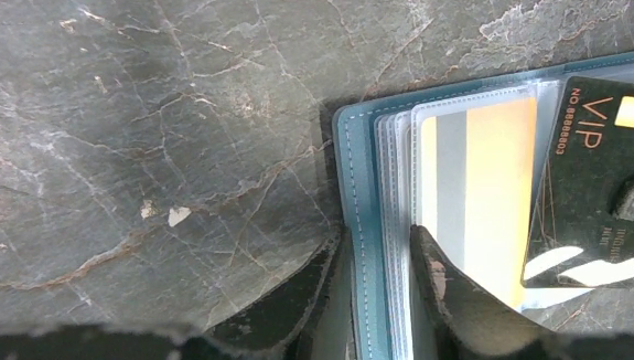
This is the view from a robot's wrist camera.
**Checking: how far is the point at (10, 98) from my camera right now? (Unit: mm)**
The point at (10, 98) lies at roughly 113 mm from the camera.

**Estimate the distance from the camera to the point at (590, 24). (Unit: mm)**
The point at (590, 24) lies at roughly 174 mm from the camera.

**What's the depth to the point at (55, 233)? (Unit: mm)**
From the viewpoint of this photo, the point at (55, 233) is 124 mm away.

